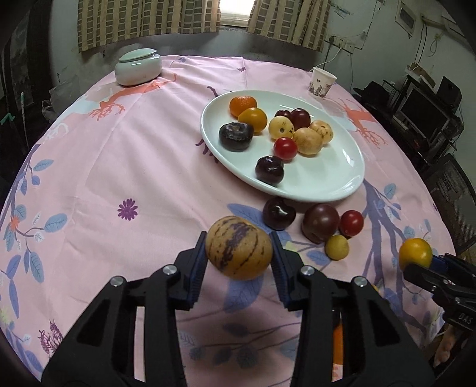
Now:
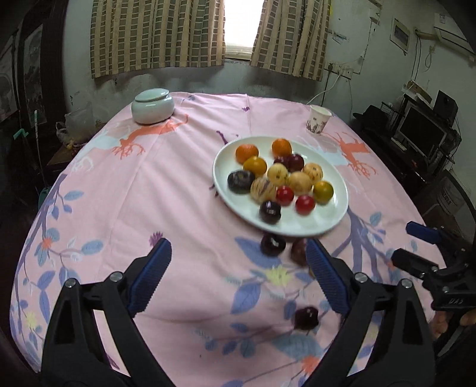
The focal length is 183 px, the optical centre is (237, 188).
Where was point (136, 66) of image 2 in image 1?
[125, 36]
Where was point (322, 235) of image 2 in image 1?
[338, 202]
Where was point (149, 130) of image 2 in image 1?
[133, 90]
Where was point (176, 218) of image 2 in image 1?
[152, 180]
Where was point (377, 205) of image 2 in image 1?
[390, 177]
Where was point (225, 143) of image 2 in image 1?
[217, 96]
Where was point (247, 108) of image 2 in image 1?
[243, 68]
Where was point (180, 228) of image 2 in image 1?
[157, 193]
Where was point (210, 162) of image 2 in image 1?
[198, 115]
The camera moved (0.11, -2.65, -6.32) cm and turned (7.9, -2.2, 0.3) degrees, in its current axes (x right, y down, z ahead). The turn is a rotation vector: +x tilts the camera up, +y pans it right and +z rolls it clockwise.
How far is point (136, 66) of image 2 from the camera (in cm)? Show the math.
Same point in image 1: (125, 36)
Lens distortion: too large to triangulate
Depth ≈ 84.2 cm
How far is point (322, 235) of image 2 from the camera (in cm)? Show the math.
Same point in image 1: (338, 202)
Lens distortion: too large to triangulate
Depth ≈ 27.1 cm
